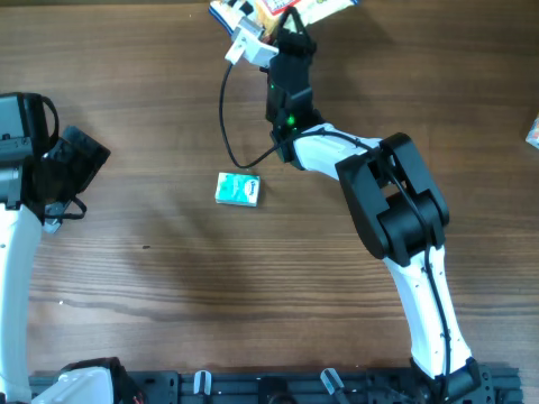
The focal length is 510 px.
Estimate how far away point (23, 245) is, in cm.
47.6
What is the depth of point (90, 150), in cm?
68.7
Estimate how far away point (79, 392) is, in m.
0.586
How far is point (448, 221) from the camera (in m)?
0.595
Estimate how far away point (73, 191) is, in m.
0.666
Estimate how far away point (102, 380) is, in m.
0.660
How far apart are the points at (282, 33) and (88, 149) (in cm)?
35.0
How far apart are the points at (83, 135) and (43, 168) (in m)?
0.172
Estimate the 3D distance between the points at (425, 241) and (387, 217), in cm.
7.3
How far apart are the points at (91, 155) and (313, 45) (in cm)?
38.7
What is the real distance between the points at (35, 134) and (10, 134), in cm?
3.0
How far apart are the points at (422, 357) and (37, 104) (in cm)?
57.0
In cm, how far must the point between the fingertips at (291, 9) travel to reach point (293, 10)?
0.8
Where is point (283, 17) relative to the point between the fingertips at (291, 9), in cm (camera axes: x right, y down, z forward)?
-1.5, 2.1, -2.1
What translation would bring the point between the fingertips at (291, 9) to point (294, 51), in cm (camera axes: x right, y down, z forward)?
0.1, 8.7, -5.4
